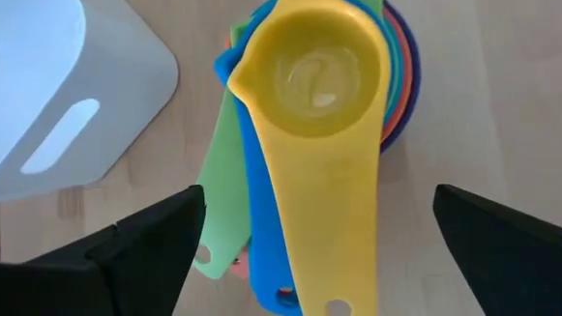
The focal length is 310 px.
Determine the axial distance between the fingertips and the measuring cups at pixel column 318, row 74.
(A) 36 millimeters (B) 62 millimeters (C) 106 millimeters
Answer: A
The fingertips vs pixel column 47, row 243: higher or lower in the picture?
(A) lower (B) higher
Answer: B
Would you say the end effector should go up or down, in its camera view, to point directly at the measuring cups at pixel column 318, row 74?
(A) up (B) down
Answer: A
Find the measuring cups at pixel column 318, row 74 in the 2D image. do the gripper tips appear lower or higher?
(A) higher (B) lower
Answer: B
